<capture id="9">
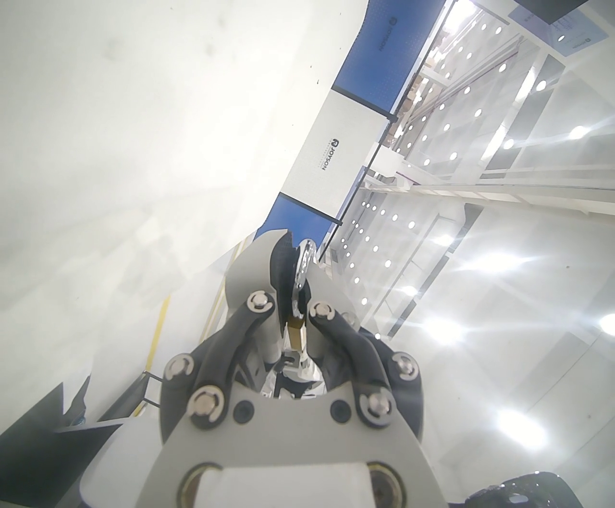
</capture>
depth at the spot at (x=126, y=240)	0.15 m
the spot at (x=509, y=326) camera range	4.30 m
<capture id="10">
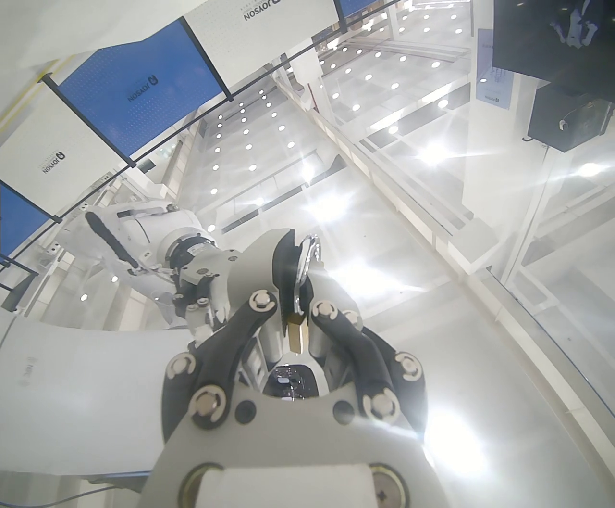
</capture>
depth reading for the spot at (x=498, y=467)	3.33 m
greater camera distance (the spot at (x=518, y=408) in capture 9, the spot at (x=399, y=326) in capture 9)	the spot at (x=399, y=326) in capture 9
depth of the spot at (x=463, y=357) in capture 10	4.43 m
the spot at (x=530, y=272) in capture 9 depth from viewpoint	4.24 m
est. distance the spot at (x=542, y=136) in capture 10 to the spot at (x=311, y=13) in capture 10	3.09 m
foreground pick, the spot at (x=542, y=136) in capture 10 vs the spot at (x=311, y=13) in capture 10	the spot at (x=311, y=13) in capture 10
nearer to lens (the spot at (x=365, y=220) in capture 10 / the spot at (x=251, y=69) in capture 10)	the spot at (x=251, y=69) in capture 10
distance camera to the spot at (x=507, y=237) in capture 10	4.12 m
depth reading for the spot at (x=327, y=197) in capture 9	3.14 m
